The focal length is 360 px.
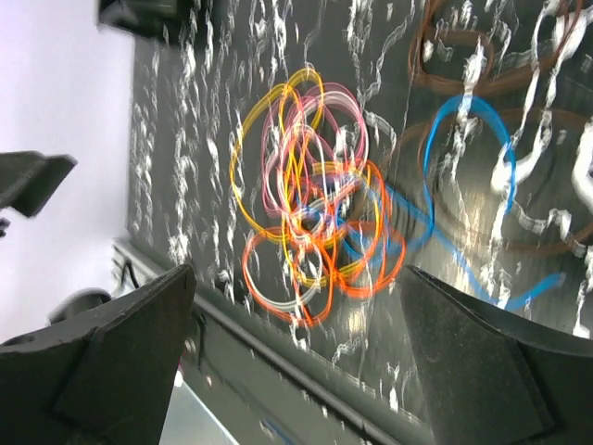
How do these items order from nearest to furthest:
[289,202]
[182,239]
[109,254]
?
1. [289,202]
2. [182,239]
3. [109,254]

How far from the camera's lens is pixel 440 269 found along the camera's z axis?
24.1 centimetres

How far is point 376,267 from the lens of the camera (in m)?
0.28

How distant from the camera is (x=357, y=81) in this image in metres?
0.29

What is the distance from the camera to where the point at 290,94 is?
1.131ft

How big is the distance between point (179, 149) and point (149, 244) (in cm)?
19.3

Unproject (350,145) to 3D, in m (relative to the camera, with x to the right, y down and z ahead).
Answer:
(0.041, -0.066, 0.294)

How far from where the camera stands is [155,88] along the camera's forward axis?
1.923ft

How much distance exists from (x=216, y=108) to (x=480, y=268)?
35.4 cm

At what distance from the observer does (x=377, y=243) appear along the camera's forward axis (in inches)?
10.92

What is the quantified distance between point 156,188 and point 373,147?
1.420 feet

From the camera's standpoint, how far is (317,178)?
12.71 inches

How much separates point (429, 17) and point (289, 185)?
6.99 inches

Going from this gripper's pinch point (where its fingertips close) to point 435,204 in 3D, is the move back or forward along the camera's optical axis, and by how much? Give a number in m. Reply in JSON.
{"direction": "forward", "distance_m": 0.093}

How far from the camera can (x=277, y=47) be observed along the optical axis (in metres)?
0.36

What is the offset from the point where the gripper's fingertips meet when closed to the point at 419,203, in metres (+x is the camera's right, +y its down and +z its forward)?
(0.084, -0.035, 0.102)

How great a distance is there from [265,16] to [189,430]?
21.81 inches

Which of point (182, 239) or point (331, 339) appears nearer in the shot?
point (331, 339)

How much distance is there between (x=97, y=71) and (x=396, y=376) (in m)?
0.73

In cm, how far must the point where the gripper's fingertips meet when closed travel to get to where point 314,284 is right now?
18.4

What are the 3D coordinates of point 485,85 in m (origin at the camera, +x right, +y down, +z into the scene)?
(0.111, -0.085, 0.216)

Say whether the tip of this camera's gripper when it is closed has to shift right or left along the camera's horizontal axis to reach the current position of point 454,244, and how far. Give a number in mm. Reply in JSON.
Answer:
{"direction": "right", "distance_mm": 101}

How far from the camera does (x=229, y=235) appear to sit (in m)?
0.43

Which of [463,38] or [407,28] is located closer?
[463,38]

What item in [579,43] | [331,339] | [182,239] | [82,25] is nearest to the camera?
[579,43]

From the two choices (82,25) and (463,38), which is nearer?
(463,38)

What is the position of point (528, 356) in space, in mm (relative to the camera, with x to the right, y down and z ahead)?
(42, 24, 65)
